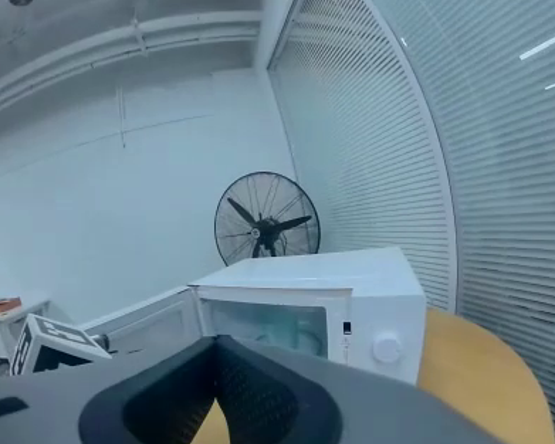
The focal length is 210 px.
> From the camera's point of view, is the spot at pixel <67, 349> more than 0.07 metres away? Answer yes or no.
yes
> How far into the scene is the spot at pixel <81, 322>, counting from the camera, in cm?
About 121.1 centimetres from the camera.
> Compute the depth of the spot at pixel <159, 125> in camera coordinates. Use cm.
It's roughly 153.5 centimetres from the lens.
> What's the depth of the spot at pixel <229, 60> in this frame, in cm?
Around 177.0 centimetres.
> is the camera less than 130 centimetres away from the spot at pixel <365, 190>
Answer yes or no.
yes
